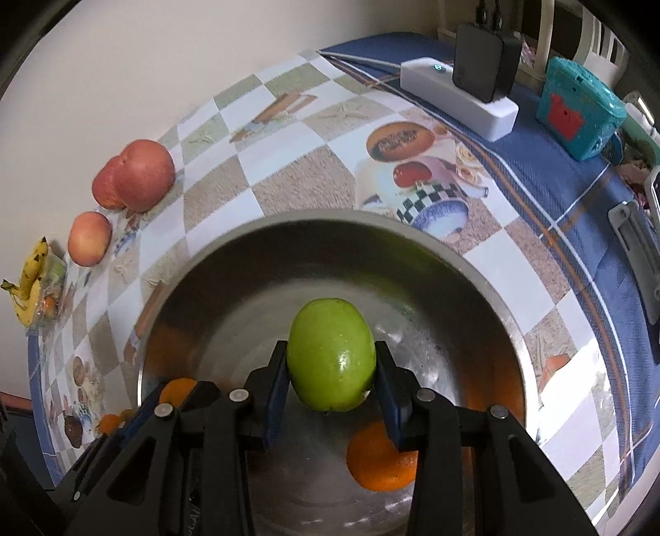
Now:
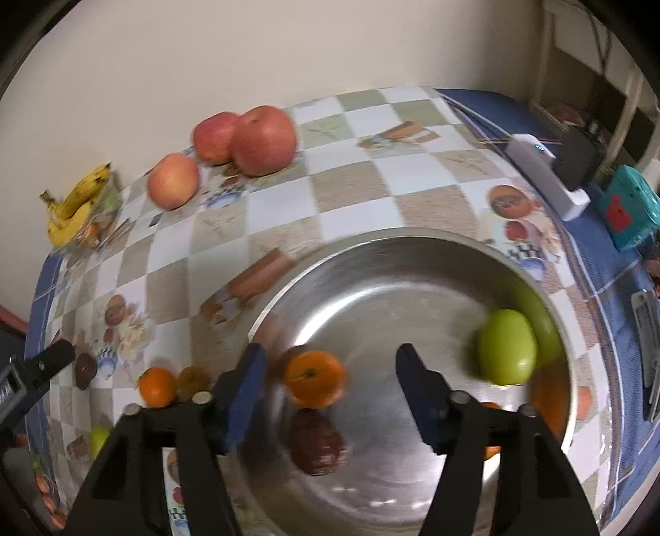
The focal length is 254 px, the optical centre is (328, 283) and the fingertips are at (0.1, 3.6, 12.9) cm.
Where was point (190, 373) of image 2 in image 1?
[124, 415]
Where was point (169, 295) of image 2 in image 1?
[106, 347]
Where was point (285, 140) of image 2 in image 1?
[153, 169]
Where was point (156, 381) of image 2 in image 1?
[105, 426]
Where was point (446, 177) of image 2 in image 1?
[314, 141]
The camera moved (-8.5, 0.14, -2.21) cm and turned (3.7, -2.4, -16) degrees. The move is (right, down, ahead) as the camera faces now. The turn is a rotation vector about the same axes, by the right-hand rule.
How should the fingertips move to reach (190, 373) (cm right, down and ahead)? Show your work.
Same point in image 1: (124, 415)
Lens distortion: too large to triangulate
Estimated depth: about 15.9 cm
Right of the camera: about -10.2 cm
Down from the camera: about 6.7 cm
From the fingertips = (right, down, depth) - fingertips = (-10.2, 6.7, 15.9) - (0.1, 3.6, 12.9) = (-10.3, 3.1, 3.0) cm
Is that point where the fingertips would close? no
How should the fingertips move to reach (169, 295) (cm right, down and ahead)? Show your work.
Same point in image 1: (106, 347)
Lens distortion: too large to triangulate
Estimated depth: about 21.2 cm
Right of the camera: about -15.5 cm
Down from the camera: about 1.2 cm
From the fingertips = (right, down, depth) - fingertips = (-15.5, 1.2, 21.2) - (0.1, 3.6, 12.9) = (-15.6, -2.4, 8.3) cm
Is that point where the fingertips would close? no
